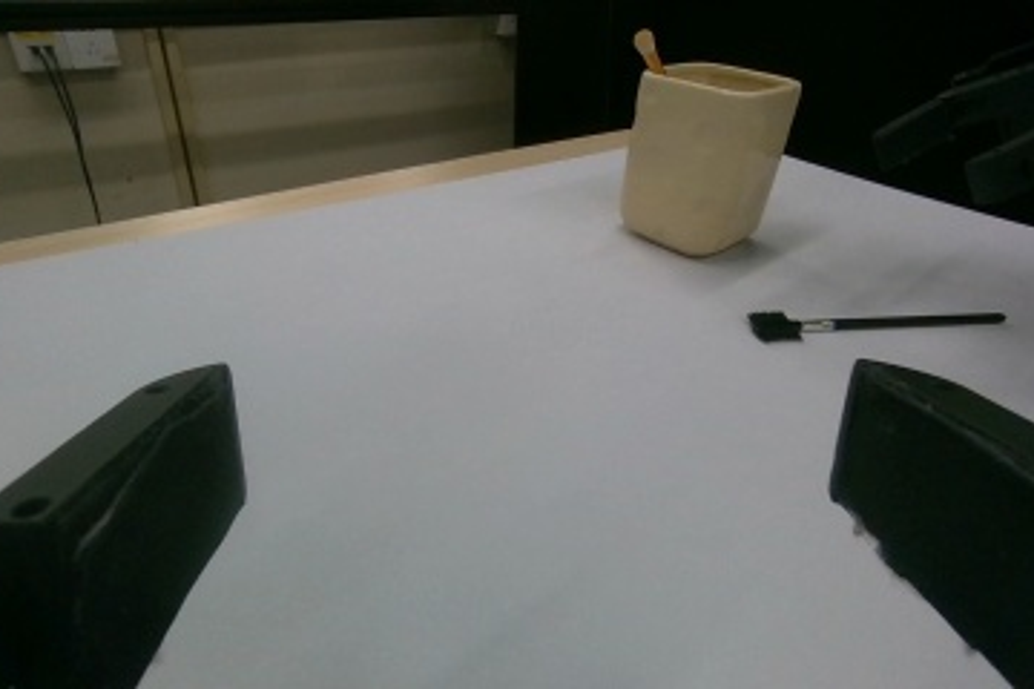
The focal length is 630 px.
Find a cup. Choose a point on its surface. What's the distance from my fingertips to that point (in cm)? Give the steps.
Where the fingertips would meet: at (527, 386), depth ≈ 11.4 cm
Cup: at (716, 107), depth ≈ 37.2 cm
Ahead = object depth - fingertip depth = 37.2 - 11.4 = 25.8 cm
Right of the fingertips ≈ 13.5 cm
Down from the fingertips ≈ -15.0 cm
Total distance = √(ahead² + right² + down²) = √(25.8² + 13.5² + (-15.0)²) = 32.8 cm
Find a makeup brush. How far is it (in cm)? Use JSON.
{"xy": [771, 325], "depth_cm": 35.4}
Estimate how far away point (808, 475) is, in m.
0.261
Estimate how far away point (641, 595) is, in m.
0.210
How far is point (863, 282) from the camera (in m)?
0.411
